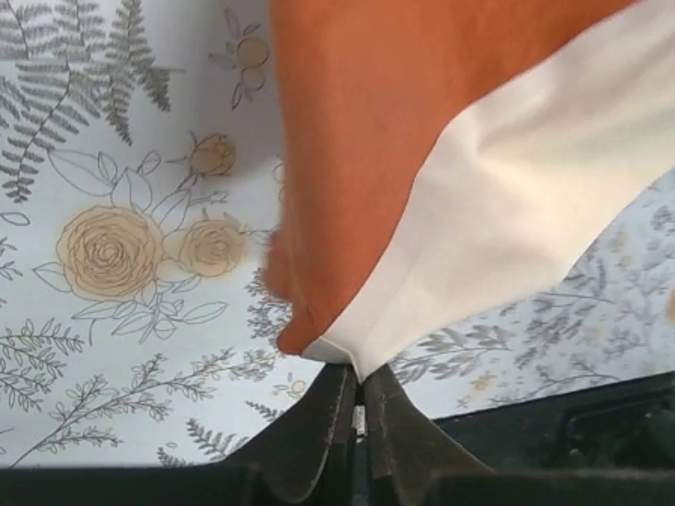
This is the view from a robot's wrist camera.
closer to viewer the point at (496, 35) vs the point at (547, 429): point at (496, 35)
real distance the point at (15, 473) to the point at (496, 35) (centimetres): 20.6
further back: the point at (15, 473) or the point at (356, 288): point at (356, 288)
the point at (2, 423) to the point at (547, 429) straight line (centimetres): 34.3
the point at (644, 455) compared to the point at (2, 423), nearer: point at (2, 423)
the point at (42, 214) camera range (centimetres): 22.8
